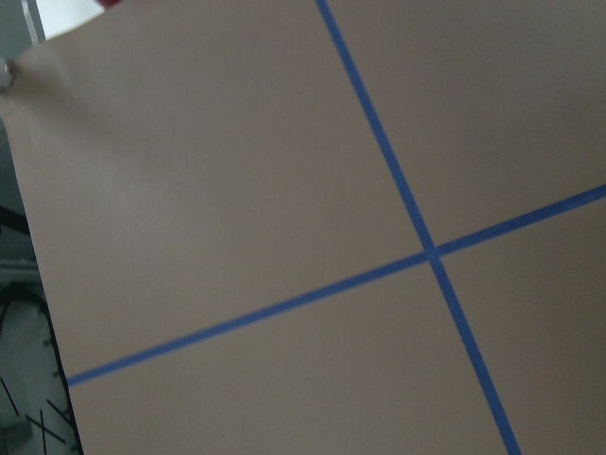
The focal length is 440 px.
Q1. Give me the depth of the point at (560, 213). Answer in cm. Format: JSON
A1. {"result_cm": 37.1}

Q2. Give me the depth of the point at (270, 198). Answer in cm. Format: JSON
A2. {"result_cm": 43.5}

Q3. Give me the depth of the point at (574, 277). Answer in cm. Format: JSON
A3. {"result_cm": 36.4}

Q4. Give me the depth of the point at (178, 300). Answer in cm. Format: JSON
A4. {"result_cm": 44.6}

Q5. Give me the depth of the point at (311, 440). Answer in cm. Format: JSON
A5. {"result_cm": 40.0}

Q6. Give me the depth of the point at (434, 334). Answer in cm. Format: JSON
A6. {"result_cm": 38.5}

